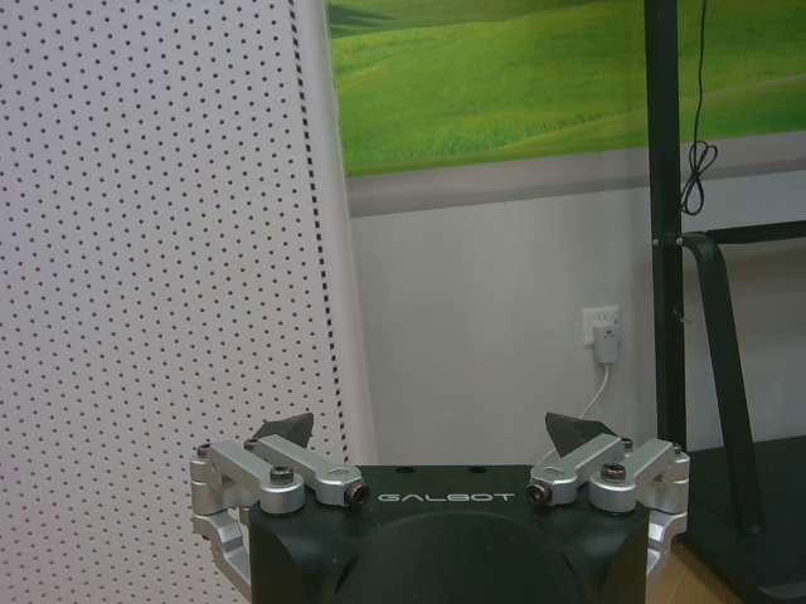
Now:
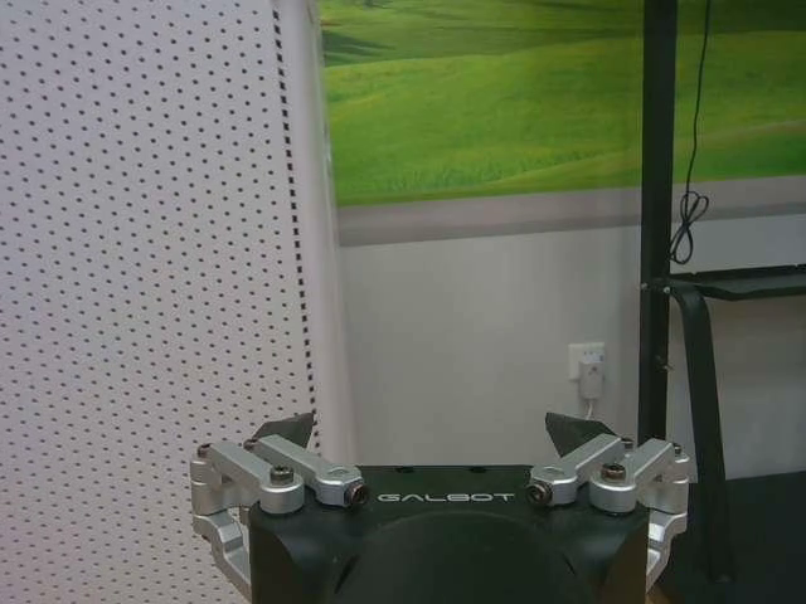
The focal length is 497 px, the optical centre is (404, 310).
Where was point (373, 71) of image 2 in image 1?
[376, 41]
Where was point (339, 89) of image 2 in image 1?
[343, 61]
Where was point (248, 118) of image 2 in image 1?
[262, 49]
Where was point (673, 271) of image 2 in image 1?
[684, 226]
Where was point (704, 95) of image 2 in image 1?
[706, 53]
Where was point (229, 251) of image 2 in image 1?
[246, 182]
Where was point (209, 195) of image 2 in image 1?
[225, 127]
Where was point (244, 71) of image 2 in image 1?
[257, 1]
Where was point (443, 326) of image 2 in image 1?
[455, 295]
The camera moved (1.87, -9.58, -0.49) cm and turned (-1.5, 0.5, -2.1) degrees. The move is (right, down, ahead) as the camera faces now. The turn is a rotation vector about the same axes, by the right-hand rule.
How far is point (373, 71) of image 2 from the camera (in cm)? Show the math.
In image 1: (376, 41)
Lens distortion: small
Corrected for the turn = (376, 41) rotated by (1.5, -0.5, 2.1) degrees = (381, 23)
Shift in y = 23 - 71 = -48 px
Pixels from centre = 23 - 310 = -287 px
Depth = (focal length × move down - pixels from centre × move ahead) / shift = (497 × (-9.58) - (-287) × (-0.49)) / (-48) = (-4761.26 - 140.63) / (-48) = -4901.89 / (-48) = 102.1 cm
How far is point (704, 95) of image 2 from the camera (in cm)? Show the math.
In image 1: (706, 53)
Lens distortion: small
Corrected for the turn = (706, 53) rotated by (1.5, -0.5, 2.1) degrees = (714, 49)
Shift in y = 49 - 95 = -46 px
Pixels from centre = 49 - 310 = -261 px
Depth = (focal length × move down - pixels from centre × move ahead) / shift = (497 × (-9.58) - (-261) × (-0.49)) / (-46) = (-4761.26 - 127.89) / (-46) = -4889.15 / (-46) = 106.3 cm
